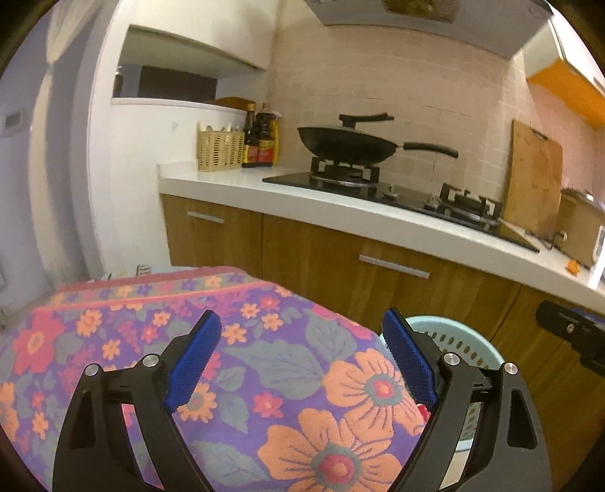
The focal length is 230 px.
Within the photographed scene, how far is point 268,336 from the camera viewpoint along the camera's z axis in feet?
0.831

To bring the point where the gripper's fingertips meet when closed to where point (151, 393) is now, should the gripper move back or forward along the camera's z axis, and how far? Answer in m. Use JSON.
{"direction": "back", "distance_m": 0.080}

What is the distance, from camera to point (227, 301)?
11.88 inches

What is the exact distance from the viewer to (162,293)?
294 mm

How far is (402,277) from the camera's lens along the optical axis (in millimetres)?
428

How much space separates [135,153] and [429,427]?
754mm

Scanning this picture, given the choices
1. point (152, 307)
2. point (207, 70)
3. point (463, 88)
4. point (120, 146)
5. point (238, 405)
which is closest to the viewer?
point (238, 405)

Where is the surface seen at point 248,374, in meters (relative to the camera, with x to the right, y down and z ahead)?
(-0.053, 0.123, 0.202)

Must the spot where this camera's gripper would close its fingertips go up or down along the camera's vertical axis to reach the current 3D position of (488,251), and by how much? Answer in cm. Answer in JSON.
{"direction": "up", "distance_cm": 3.3}

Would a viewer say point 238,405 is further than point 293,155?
No

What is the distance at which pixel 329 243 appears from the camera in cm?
46.7

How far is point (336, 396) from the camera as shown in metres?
0.186

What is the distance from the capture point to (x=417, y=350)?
0.250 ft

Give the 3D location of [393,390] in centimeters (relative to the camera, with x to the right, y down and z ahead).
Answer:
(9.1, 14.0, 19.0)

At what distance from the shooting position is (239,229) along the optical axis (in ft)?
1.804

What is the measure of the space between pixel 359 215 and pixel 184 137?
2.076ft

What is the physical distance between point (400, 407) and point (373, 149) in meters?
0.596

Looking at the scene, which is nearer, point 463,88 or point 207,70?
point 463,88

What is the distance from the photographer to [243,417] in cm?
15.9

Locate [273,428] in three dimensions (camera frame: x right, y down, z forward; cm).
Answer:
(-2.4, 15.0, 15.3)

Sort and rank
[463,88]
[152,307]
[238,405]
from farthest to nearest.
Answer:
[463,88] → [152,307] → [238,405]

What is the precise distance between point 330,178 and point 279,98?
2.042ft

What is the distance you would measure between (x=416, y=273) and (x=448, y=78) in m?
0.863

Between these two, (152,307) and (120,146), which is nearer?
(152,307)

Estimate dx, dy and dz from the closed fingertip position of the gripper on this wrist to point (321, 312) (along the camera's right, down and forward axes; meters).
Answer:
(0.026, 0.047, 0.168)

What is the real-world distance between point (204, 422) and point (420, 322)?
380 millimetres

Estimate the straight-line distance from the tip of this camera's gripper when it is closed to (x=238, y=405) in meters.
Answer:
0.125
